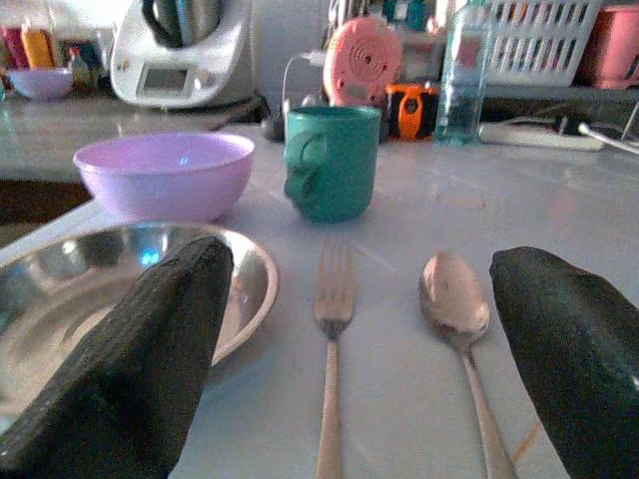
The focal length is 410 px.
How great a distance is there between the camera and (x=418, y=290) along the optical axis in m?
0.26

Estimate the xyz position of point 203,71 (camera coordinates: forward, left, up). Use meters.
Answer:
(0.820, 0.240, 0.331)

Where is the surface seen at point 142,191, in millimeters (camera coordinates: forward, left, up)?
(283, 126, 30)

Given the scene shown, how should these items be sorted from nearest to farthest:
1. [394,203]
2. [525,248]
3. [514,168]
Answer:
[525,248], [394,203], [514,168]

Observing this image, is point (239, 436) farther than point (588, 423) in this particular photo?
Yes

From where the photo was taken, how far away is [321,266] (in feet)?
0.94

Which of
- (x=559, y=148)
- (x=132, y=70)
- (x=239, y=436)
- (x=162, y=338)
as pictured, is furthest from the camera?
(x=132, y=70)

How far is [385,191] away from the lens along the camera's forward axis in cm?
43.8

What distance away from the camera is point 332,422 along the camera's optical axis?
0.567ft

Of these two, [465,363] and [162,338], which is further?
[465,363]

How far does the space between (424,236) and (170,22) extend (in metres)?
0.76

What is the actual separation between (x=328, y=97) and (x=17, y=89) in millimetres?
779

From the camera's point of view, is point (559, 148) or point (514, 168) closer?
point (514, 168)

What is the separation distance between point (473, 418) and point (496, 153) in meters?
0.51

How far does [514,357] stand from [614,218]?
38.1cm

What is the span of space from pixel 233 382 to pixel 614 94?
79.6cm

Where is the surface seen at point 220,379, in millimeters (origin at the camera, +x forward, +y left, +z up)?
(191, 48, -69)

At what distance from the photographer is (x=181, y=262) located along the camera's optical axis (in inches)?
3.14

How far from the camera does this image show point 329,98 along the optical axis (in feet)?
2.43

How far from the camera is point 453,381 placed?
0.642 feet

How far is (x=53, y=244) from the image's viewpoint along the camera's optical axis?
0.780ft

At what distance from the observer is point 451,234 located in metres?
0.35

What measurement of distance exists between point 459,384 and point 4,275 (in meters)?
0.24
